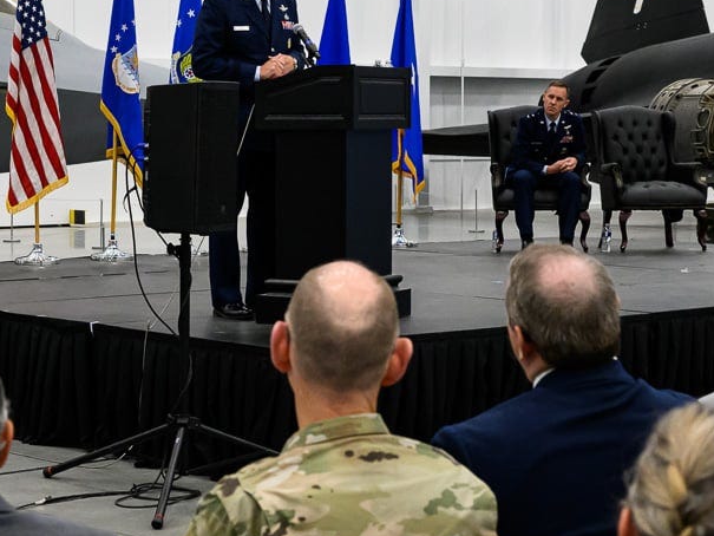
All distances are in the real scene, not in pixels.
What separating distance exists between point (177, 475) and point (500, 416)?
8.75 ft

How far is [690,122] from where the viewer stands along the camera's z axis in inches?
460

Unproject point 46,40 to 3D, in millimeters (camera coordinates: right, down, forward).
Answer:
(-1921, -1408, 8220)

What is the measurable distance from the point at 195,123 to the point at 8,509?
279cm

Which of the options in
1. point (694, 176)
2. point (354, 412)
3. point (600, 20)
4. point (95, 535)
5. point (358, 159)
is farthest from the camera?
point (600, 20)

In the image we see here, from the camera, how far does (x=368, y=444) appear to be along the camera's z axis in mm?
1744

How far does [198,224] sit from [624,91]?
10.9 meters

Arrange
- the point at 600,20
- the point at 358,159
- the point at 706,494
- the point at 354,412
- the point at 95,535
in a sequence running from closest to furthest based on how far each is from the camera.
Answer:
the point at 706,494 < the point at 95,535 < the point at 354,412 < the point at 358,159 < the point at 600,20

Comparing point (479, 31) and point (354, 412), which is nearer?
point (354, 412)

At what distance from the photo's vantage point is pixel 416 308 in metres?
5.50

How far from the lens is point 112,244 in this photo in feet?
28.3

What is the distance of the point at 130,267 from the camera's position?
770cm

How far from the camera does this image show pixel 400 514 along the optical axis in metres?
1.67

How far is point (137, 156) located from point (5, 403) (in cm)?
753

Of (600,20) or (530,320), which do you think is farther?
(600,20)

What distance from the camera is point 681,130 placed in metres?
11.8

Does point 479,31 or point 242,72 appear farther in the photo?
point 479,31

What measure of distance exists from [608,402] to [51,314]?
3512 mm

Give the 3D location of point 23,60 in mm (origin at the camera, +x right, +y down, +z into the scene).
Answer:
(-2038, -1265, 8097)

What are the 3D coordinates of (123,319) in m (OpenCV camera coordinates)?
(-0.90, 0.20, 5.15)

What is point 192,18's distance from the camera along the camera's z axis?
10702mm

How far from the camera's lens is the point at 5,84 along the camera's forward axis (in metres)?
8.24

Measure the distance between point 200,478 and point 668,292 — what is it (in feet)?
8.54
